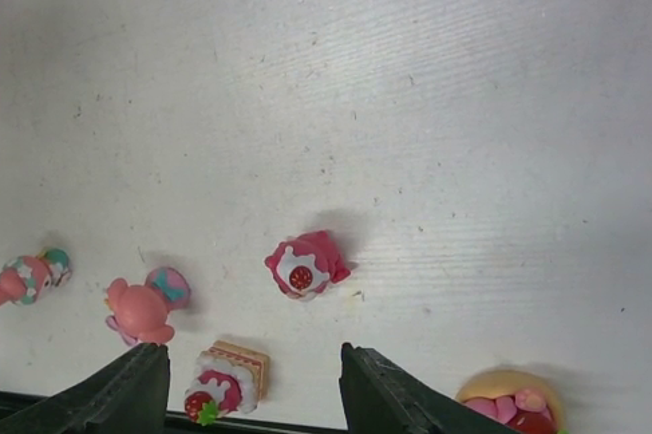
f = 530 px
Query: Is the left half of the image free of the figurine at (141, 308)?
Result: no
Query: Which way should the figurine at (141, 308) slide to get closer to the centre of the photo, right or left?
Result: right
